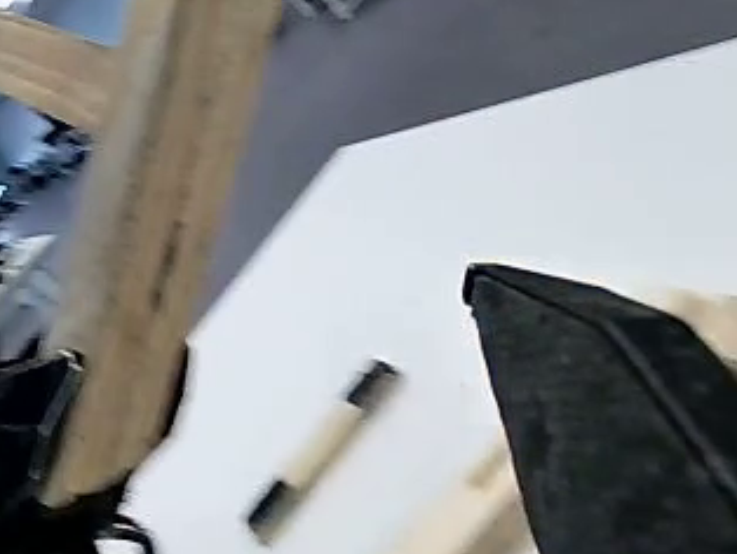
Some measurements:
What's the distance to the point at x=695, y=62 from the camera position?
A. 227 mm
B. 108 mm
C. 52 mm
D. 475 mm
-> D. 475 mm
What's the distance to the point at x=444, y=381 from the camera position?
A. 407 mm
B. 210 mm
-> A. 407 mm
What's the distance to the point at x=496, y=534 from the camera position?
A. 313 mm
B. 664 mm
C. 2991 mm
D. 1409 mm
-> A. 313 mm
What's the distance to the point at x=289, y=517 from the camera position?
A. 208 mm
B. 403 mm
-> B. 403 mm
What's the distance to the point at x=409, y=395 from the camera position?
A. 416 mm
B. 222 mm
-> A. 416 mm
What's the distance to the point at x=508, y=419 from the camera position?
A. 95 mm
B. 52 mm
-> A. 95 mm
